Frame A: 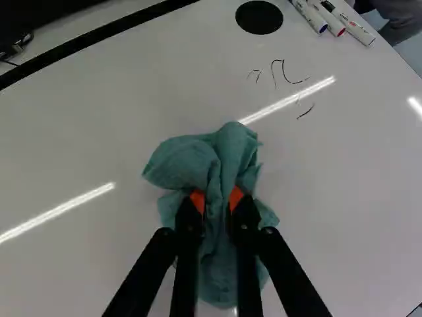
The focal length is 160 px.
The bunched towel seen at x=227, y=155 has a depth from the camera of thirteen centimetres.
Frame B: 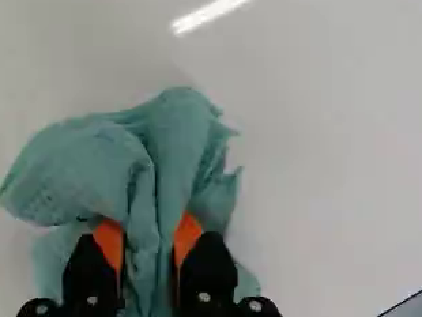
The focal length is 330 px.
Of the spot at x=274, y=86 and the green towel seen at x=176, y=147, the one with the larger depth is the spot at x=274, y=86.
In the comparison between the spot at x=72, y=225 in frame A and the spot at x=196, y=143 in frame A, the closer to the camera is the spot at x=196, y=143 in frame A.
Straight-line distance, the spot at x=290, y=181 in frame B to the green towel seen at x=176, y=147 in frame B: seventeen centimetres.
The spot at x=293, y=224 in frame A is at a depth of twenty-one centimetres.
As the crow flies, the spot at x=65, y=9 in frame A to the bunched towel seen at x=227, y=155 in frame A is forty-four centimetres.
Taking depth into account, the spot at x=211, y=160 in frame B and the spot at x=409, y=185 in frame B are twenty-three centimetres apart.
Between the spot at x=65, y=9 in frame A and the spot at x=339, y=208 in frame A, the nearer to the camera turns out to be the spot at x=339, y=208 in frame A.
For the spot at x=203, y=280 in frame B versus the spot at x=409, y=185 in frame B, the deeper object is the spot at x=409, y=185 in frame B.
